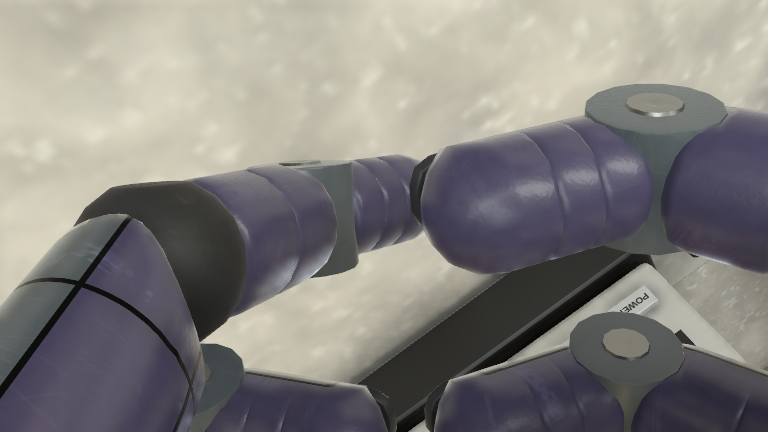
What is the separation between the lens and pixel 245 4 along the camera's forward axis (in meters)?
0.31

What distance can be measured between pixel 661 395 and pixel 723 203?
0.129 ft

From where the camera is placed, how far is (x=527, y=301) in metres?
0.47

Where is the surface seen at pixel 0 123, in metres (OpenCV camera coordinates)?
(-0.161, -0.039, 0.297)

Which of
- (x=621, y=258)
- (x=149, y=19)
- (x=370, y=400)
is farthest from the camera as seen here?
(x=621, y=258)

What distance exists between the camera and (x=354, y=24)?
333 mm

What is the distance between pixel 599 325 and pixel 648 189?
0.04 metres

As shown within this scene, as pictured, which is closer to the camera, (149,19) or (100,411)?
(100,411)

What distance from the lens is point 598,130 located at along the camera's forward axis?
0.10 meters

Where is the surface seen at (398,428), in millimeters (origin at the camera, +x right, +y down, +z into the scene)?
(10, 142, 474)

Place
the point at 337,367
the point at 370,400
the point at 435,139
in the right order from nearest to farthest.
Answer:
the point at 370,400 < the point at 435,139 < the point at 337,367

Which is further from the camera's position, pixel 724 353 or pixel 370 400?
pixel 724 353

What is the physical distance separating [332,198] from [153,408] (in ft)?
0.21

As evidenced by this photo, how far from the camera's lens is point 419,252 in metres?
0.45

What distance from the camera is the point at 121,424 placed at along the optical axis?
61 mm

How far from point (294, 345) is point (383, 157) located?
0.33 meters

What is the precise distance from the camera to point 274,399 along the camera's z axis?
0.12 m

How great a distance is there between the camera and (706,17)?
16.54 inches

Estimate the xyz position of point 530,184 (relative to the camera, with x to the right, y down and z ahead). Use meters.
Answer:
(0.019, -0.004, 0.091)

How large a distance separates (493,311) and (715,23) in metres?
0.23

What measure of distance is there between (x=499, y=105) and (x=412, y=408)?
0.21 meters

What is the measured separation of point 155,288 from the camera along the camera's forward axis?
0.07 meters

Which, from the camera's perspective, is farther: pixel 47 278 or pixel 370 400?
pixel 370 400
